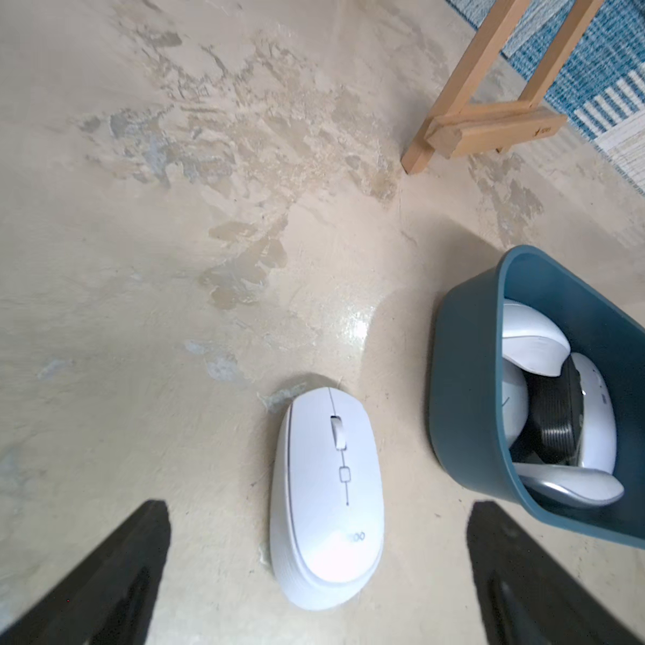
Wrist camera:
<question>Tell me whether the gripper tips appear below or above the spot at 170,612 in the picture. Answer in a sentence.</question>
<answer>In the picture, the gripper tips are above the spot at 170,612.</answer>
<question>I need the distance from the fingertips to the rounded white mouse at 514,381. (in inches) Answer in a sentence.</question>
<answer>That's about 8.7 inches.</answer>
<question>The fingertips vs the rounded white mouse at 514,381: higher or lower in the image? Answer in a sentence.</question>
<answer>In the image, the fingertips appear lower than the rounded white mouse at 514,381.</answer>
